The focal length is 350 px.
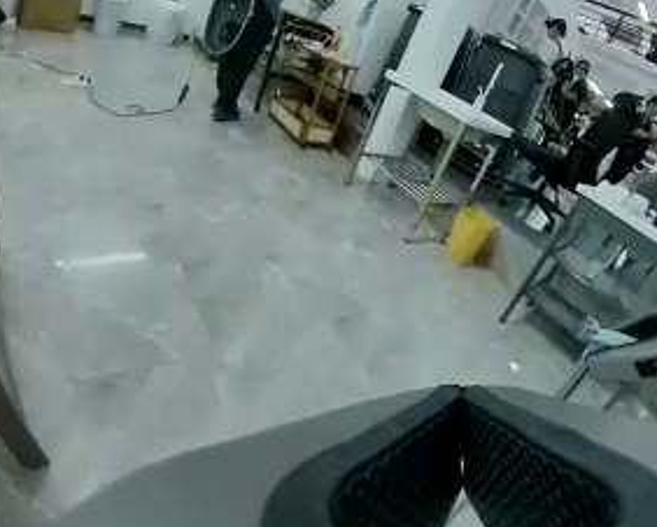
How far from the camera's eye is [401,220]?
2120 millimetres

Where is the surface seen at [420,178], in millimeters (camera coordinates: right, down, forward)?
(590, -564, 2241)

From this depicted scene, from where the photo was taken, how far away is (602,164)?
67.08 inches

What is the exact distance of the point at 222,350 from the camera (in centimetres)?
110.2

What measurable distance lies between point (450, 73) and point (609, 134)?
4.411ft

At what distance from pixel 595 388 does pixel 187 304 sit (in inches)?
66.78

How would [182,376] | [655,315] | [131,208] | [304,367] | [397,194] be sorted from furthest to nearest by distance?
[397,194], [131,208], [304,367], [182,376], [655,315]

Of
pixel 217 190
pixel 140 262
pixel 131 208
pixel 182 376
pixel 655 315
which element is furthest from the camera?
pixel 217 190

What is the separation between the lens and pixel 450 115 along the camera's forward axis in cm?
165.2

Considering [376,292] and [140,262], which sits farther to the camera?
[376,292]

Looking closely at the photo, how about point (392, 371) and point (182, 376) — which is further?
point (392, 371)

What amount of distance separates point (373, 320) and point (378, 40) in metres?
2.40

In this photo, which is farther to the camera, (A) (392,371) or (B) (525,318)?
(B) (525,318)

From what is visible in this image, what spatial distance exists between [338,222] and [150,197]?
901 millimetres

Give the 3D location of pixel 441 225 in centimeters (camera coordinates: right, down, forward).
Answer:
(73.1, -24.8, 223.5)

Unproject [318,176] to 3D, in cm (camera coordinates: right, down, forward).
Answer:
(-8.1, -55.3, 227.3)

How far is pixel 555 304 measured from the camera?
59.56 inches

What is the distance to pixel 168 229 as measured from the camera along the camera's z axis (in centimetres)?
145.6

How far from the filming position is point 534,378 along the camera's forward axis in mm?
1286

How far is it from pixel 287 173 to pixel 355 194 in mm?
433

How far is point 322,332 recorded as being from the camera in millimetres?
1266

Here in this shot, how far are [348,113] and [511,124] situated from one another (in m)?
1.28

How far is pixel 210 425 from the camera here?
91.1cm
